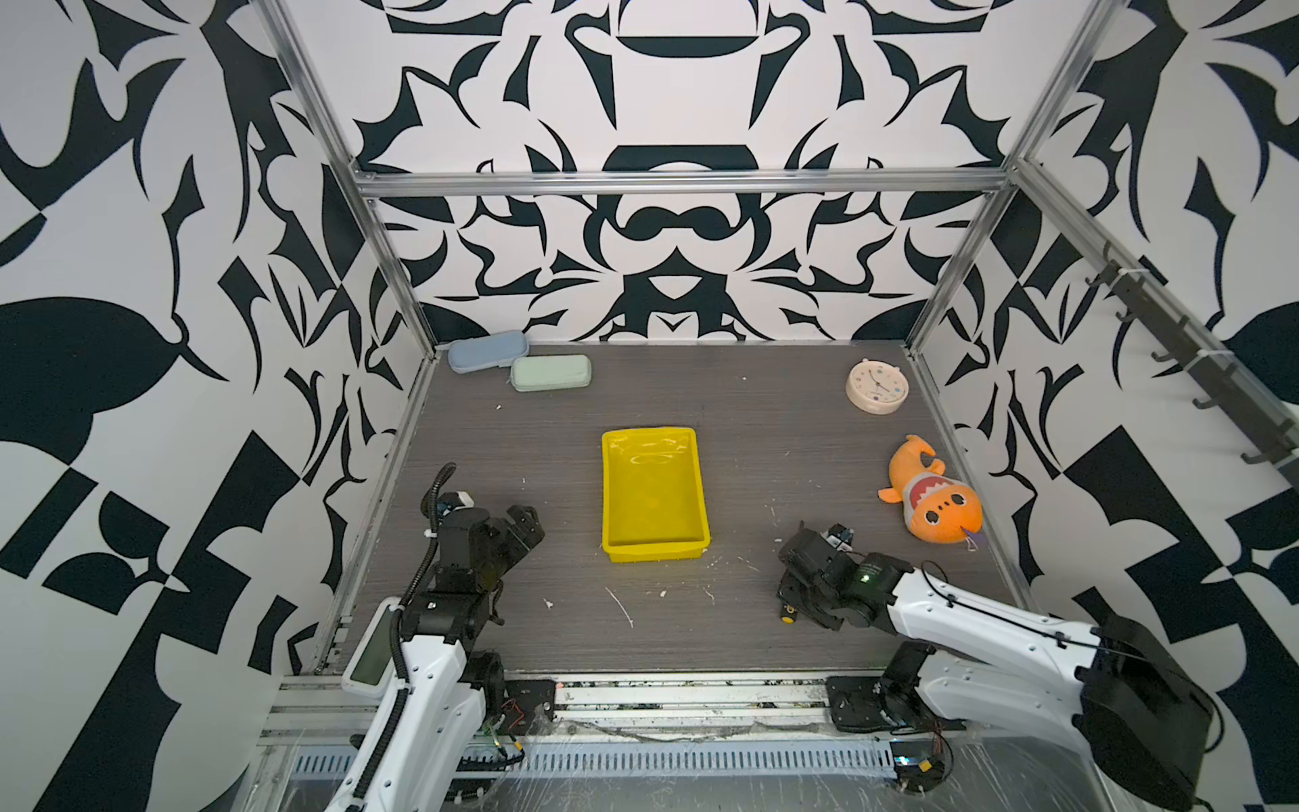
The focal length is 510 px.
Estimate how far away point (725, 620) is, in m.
0.837
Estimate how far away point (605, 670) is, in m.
0.794
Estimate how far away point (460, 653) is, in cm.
55.8
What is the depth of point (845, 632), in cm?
82.4
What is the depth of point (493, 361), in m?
1.166
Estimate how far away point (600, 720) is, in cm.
74.7
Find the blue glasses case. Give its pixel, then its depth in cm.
(464, 356), 118.1 cm
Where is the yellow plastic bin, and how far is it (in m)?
(655, 508), 0.972 m
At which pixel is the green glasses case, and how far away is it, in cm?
(557, 370), 114.5 cm
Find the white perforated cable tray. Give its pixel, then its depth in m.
(720, 757), 0.718 m
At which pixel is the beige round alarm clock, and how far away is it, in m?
(875, 387), 1.122 m
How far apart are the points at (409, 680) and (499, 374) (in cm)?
73.8
